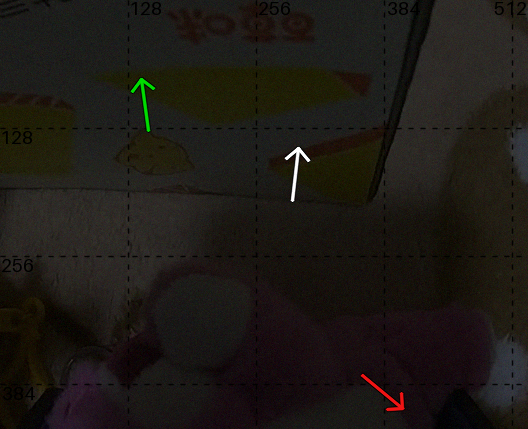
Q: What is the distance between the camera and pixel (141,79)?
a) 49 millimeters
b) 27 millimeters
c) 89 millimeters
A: c
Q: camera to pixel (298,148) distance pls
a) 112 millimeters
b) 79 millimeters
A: a
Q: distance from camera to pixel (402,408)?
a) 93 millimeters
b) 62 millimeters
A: a
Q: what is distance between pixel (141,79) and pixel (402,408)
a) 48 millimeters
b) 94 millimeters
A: b
